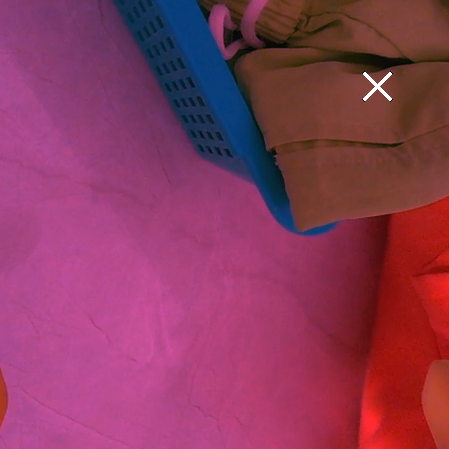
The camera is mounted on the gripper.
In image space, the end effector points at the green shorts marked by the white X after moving up.
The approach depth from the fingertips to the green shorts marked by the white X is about 4 inches.
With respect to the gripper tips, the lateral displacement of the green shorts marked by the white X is 3 inches right.
